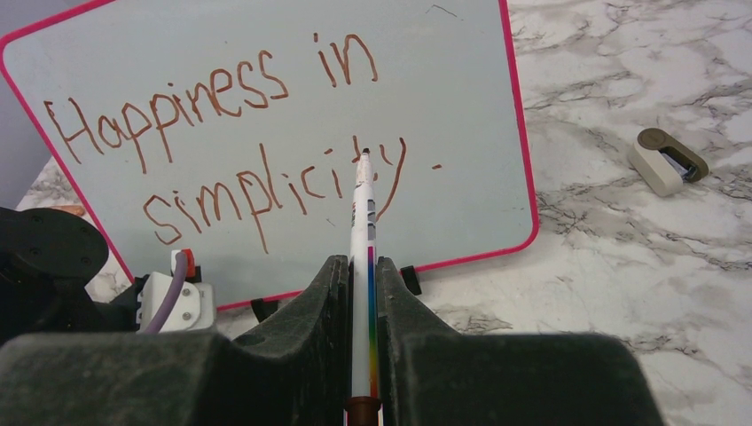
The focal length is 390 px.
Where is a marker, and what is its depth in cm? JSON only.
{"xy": [364, 403], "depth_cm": 9.7}
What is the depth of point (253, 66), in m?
0.313
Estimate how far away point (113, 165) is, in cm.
35.3
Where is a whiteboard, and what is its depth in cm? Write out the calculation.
Location: (207, 106)
Opposite edges: (62, 167), (519, 98)
Size in pixels = sqrt((519 - 62)^2 + (167 - 98)^2) = 462 px
Physical size ≈ 42.0 cm
Distance = focal length * physical size / size in pixels = 390 * 42.0 / 462 = 35.5 cm
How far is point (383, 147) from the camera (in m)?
0.341
